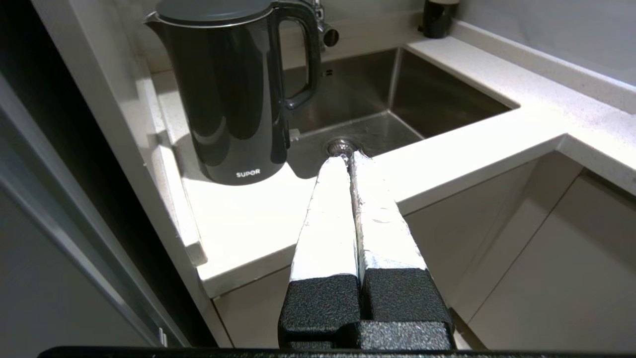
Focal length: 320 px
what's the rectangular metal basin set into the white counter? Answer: It's a stainless steel sink.
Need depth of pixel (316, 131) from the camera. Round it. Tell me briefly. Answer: Estimated at 36 inches.
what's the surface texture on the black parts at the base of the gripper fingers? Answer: They have a rough, grainy, speckled finish.
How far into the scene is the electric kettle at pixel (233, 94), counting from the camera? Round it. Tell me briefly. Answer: It's roughly 15 inches from the lens.
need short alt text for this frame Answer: Gripper facing a dark kettle beside a kitchen sink
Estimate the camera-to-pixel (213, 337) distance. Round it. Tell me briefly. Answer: 18 inches or so.
